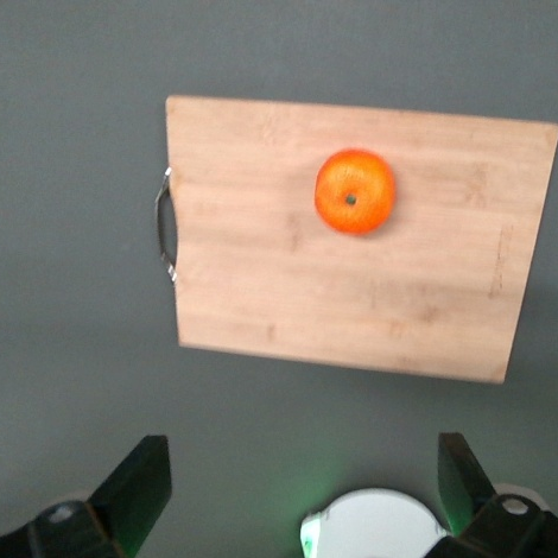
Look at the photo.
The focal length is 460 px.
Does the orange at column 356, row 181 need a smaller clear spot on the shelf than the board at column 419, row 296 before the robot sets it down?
Yes.
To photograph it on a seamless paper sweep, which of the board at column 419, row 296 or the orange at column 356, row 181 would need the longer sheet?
The board.
